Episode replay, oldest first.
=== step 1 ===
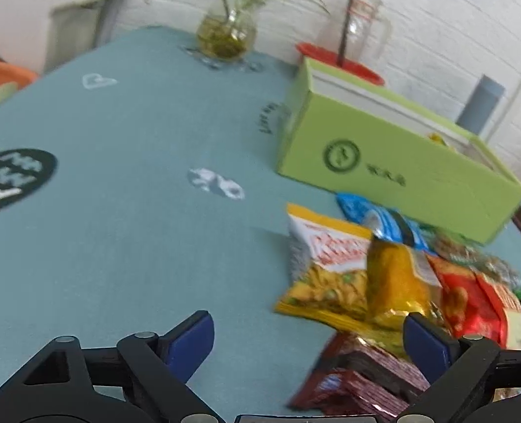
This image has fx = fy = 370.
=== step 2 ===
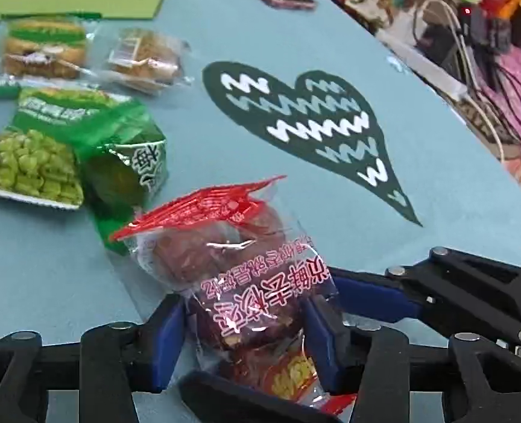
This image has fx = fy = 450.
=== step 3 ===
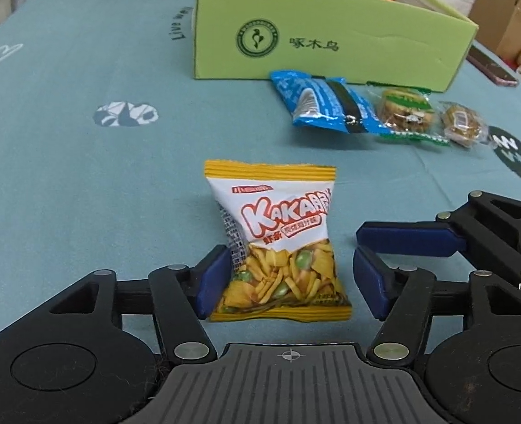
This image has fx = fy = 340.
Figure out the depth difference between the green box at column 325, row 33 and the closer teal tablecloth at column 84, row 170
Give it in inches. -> 2.3 inches
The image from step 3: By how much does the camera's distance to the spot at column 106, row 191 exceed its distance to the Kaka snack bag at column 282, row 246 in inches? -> 1.8 inches
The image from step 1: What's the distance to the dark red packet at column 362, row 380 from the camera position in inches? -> 6.8 inches
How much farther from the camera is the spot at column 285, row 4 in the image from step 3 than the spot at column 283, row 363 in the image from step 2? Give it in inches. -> 3.7 inches
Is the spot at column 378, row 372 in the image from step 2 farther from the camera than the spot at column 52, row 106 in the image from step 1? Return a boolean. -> false
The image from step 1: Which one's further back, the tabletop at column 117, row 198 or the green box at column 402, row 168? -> the green box
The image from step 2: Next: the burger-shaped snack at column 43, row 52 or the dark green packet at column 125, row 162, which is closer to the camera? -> the dark green packet
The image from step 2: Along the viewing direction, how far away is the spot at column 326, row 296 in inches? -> 5.9 inches
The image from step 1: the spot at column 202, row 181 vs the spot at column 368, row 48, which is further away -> the spot at column 368, row 48
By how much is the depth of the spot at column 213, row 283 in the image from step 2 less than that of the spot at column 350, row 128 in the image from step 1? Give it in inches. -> 7.3 inches
